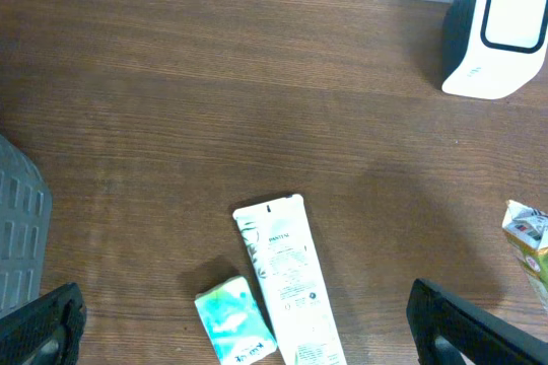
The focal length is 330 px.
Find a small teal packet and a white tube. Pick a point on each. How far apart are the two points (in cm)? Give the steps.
Small teal packet: at (240, 334), depth ≈ 30.3 cm
White tube: at (273, 222), depth ≈ 33.6 cm
Gap in the image plane ≈ 10.5 cm
Depth gap = 33.6 − 30.3 = 3.3 cm
Distance = √(gap in the image plane² + depth gap²) = √(10.5² + 3.3²) = 11.0 cm
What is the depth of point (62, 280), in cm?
32.4
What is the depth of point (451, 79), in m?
0.392
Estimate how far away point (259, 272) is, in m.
0.324
